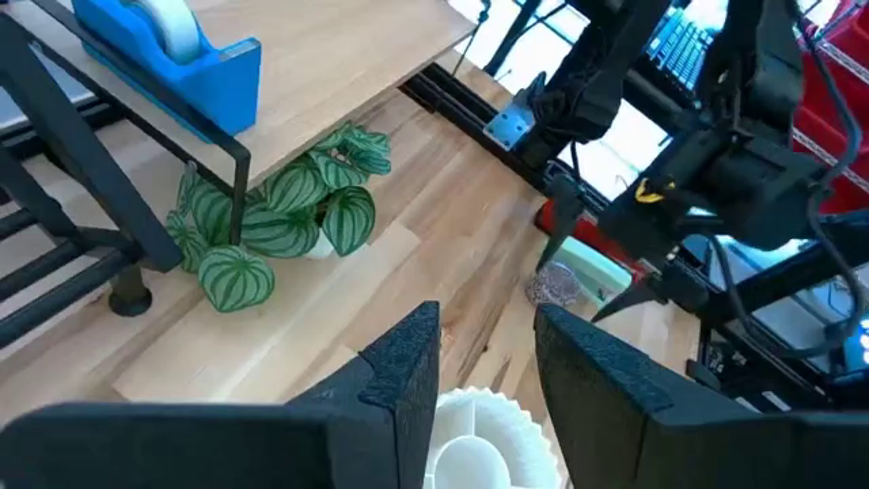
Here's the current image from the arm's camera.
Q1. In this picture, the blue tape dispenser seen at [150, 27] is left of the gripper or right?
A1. Left

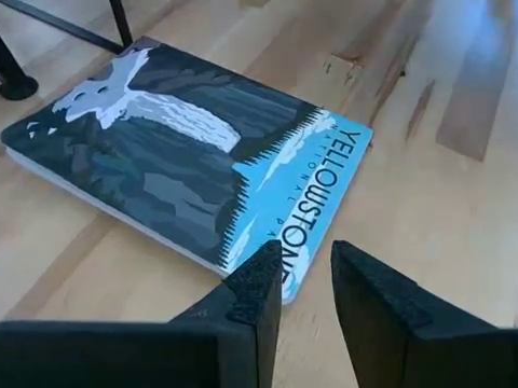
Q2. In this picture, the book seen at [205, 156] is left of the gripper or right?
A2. Left

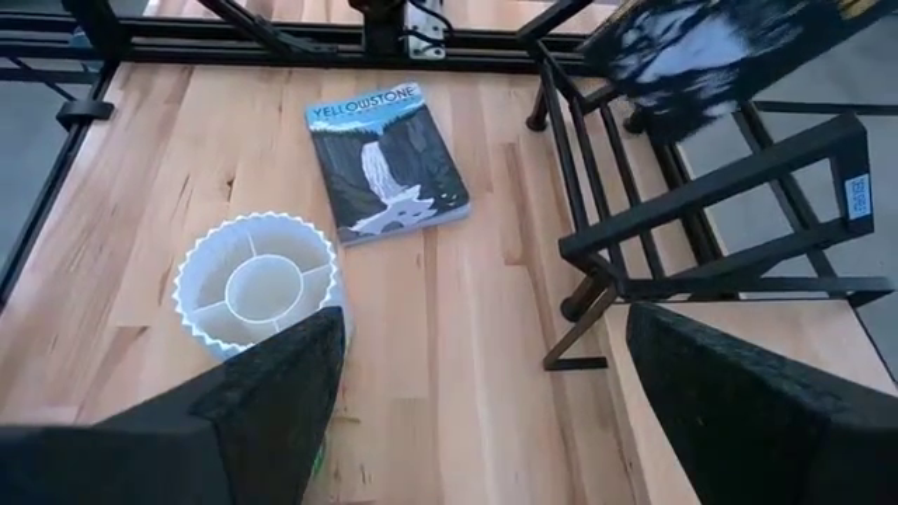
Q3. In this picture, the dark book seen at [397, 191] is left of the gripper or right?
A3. Left

